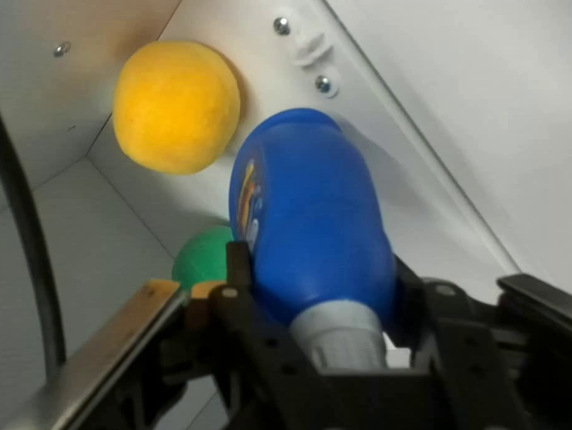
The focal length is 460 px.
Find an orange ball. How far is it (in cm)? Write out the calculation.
Location: (176, 107)
Opposite edges: (177, 40), (177, 174)
Apparent size = 174 - 40 = 134 px
Actual size ≈ 6.7 cm
Depth = focal length × actual size / apparent size = 460 × 6.7 / 134 = 23.0 cm
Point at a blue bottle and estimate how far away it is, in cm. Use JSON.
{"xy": [311, 205], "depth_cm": 14.4}
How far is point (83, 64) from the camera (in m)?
0.216
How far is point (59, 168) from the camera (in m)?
0.370
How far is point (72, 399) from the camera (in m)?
0.086
